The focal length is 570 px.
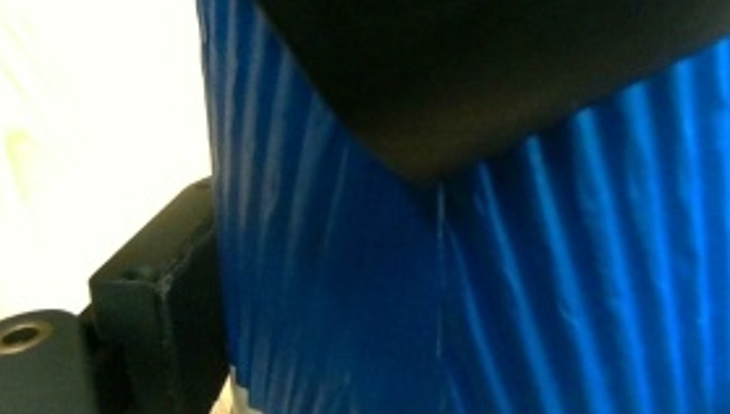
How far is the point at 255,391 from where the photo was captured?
6.9 centimetres

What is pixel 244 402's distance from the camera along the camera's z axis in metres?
0.072

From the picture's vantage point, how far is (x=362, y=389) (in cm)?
5.7

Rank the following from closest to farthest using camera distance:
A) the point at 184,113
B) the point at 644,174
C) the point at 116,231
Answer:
the point at 644,174, the point at 116,231, the point at 184,113

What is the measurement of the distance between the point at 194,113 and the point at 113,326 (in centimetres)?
13.5

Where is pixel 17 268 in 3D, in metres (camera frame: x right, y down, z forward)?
(-0.076, 0.013, 0.135)

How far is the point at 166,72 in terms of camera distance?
20.2cm

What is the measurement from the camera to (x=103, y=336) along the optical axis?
0.233 ft

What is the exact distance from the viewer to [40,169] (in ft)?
0.505

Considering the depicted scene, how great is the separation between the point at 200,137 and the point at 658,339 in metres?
0.163

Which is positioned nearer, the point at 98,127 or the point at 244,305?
the point at 244,305

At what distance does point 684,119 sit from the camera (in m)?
0.045

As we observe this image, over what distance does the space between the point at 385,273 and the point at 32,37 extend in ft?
0.577

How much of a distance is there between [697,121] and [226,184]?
0.046 m

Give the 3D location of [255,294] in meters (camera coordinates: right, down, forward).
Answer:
(-0.012, 0.009, 0.063)

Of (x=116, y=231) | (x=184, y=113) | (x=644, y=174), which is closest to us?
(x=644, y=174)

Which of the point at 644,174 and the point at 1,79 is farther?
the point at 1,79

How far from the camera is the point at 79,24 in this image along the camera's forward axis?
0.644 ft

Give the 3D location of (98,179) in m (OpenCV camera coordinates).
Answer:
(-0.071, -0.008, 0.160)

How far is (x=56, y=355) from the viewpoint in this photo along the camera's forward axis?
6.4cm

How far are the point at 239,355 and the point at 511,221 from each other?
0.130 feet

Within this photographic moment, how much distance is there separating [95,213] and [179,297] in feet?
0.307

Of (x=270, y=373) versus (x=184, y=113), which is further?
(x=184, y=113)
